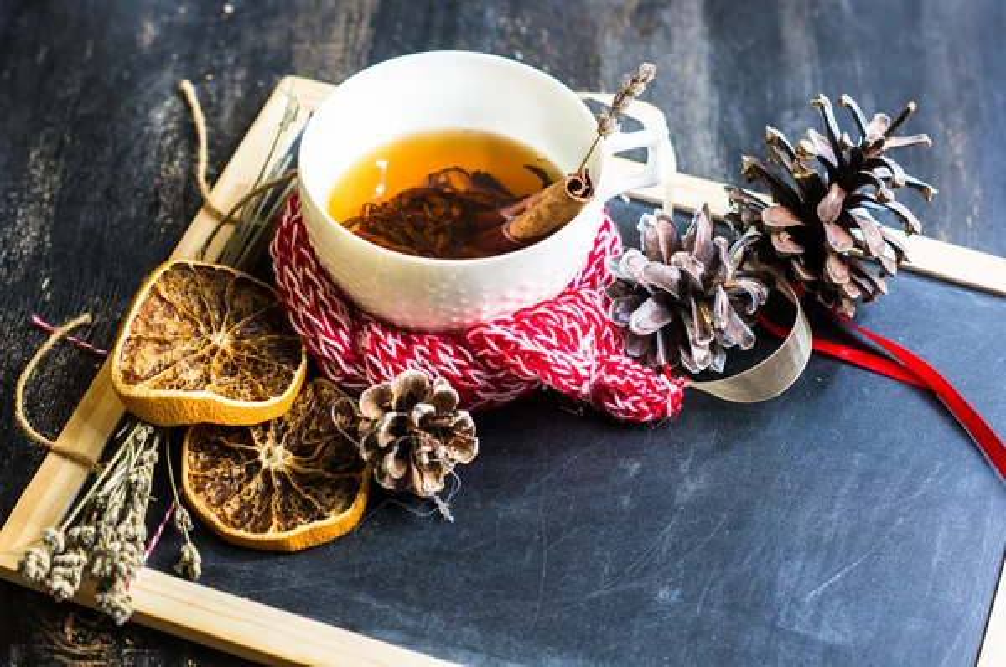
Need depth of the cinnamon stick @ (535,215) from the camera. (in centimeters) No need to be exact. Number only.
54
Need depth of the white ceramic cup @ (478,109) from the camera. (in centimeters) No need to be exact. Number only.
59
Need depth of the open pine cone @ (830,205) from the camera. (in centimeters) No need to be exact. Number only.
56
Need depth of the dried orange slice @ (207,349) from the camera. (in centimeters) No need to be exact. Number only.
54
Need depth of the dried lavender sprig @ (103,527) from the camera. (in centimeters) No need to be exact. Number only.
52
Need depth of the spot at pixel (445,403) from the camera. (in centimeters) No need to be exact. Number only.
52
